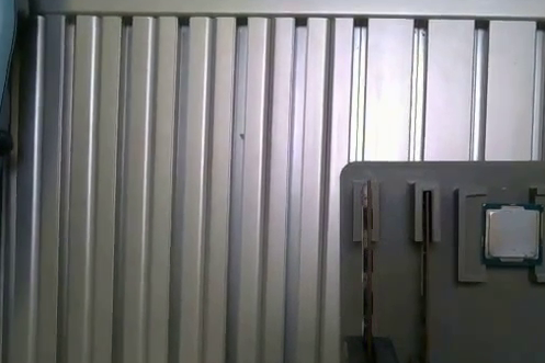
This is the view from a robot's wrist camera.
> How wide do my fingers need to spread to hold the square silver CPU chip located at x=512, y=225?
3.4 centimetres.
